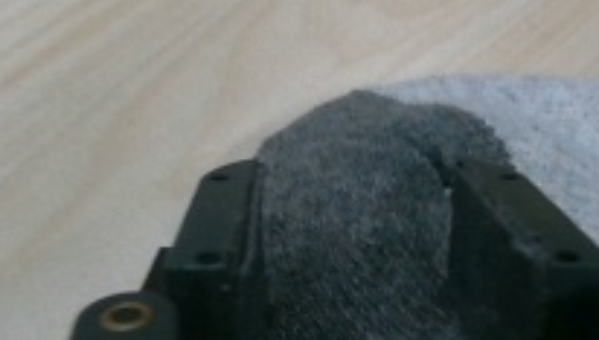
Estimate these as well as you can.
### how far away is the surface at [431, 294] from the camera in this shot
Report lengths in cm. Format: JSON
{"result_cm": 11}

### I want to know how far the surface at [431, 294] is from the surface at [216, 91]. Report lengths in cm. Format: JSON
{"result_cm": 8}

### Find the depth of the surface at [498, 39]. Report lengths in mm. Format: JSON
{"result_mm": 176}

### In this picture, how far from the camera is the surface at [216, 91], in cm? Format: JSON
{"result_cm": 16}

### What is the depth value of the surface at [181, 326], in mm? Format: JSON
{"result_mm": 72}

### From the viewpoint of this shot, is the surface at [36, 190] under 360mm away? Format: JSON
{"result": true}

